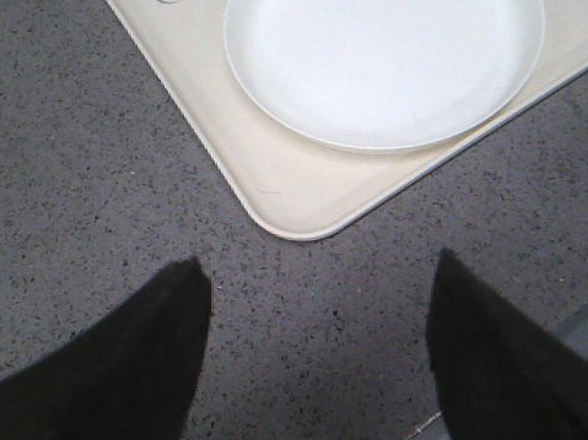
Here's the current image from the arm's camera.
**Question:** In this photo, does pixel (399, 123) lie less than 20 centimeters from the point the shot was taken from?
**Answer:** No

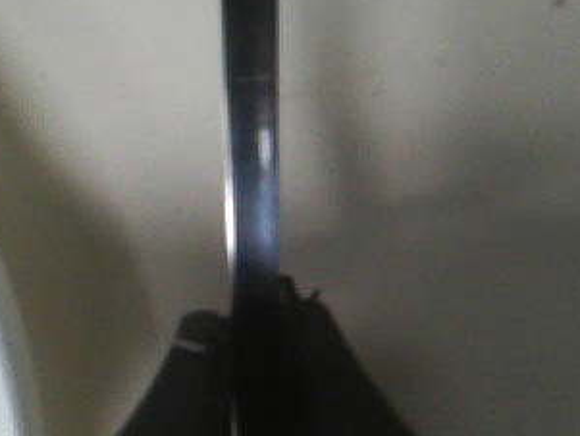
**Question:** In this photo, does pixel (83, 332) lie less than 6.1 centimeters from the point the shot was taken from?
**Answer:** No

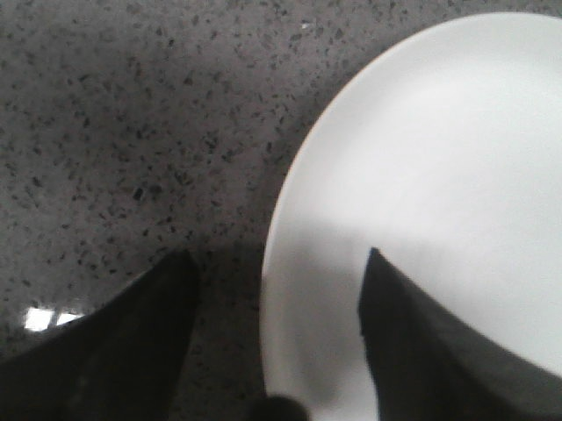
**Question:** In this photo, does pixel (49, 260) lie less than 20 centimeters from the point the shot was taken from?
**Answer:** Yes

